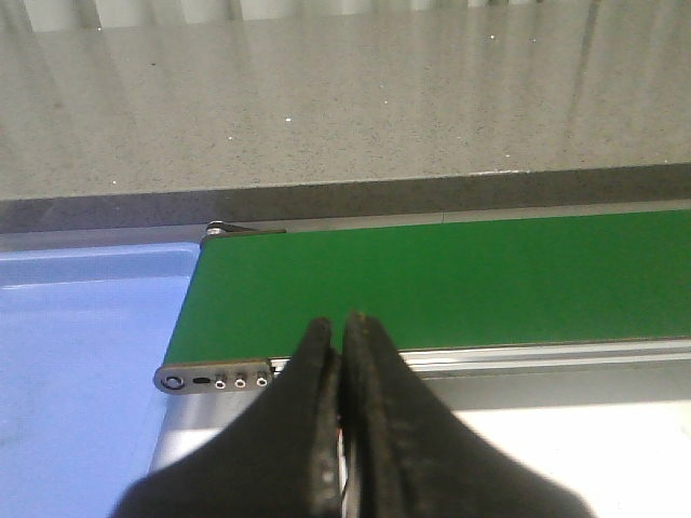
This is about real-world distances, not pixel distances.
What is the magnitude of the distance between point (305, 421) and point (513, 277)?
0.37m

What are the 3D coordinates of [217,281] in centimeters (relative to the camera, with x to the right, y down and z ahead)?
(-10.8, 3.9, 44.3)

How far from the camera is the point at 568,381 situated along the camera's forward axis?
42.5 centimetres

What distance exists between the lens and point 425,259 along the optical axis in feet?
1.46

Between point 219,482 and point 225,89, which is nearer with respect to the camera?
point 219,482

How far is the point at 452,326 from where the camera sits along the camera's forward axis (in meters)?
0.38

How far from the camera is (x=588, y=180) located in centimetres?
51.5

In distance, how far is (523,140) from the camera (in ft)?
1.84

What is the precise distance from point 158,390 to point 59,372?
0.12 meters

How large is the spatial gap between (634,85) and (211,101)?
54.3 cm

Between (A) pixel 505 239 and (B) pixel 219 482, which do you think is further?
(A) pixel 505 239

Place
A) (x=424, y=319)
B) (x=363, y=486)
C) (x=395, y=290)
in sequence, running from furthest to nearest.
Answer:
1. (x=395, y=290)
2. (x=424, y=319)
3. (x=363, y=486)

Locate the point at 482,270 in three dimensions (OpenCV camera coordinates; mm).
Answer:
(110, 29, 431)

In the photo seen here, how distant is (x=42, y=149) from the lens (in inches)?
24.13

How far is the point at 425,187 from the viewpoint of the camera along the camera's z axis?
518 millimetres

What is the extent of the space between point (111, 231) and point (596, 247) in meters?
0.46

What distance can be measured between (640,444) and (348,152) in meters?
0.36

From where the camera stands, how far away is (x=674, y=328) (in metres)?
0.37

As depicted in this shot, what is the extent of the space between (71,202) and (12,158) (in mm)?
138

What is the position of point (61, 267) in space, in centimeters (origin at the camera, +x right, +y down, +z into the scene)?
(-29.7, 3.3, 55.5)

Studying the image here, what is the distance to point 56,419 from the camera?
0.42 metres

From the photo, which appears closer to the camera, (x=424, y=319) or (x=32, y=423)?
(x=424, y=319)

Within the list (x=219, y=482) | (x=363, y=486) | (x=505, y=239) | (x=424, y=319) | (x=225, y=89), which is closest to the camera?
(x=219, y=482)
